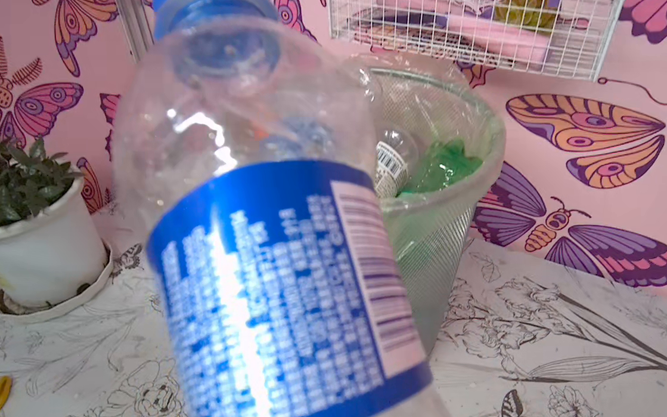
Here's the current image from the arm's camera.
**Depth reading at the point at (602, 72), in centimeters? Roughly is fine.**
48

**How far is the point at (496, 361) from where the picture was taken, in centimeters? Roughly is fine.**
49

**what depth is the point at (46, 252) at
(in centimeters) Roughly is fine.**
54

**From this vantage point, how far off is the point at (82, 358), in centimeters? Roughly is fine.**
53

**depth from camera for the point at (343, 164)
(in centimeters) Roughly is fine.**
8

